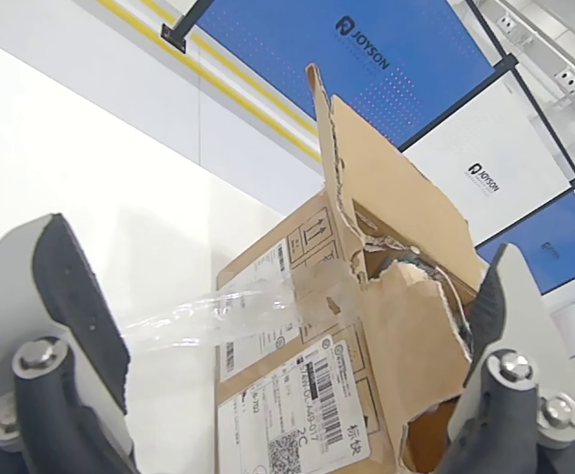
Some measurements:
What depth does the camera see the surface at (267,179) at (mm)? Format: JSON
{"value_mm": 2014}

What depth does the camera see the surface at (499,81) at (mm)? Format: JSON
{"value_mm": 2463}

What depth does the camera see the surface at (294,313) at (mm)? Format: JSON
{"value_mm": 340}

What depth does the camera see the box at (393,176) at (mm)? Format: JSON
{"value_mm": 490}

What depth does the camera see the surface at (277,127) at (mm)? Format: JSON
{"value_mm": 2351}

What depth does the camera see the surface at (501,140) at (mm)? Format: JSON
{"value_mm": 2799}

